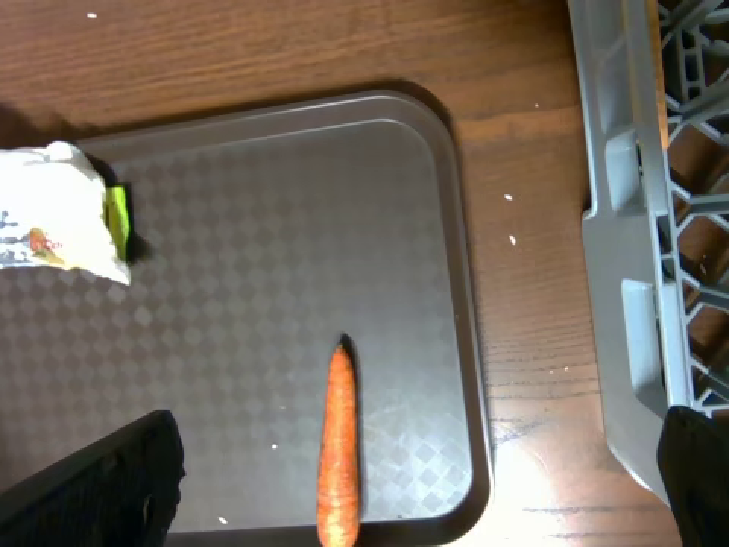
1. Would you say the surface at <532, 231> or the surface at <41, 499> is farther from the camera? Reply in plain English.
the surface at <532, 231>
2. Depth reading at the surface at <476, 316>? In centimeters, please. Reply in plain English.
31.8 cm or so.
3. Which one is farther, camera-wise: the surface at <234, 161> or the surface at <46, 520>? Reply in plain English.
The surface at <234, 161> is the more distant one.
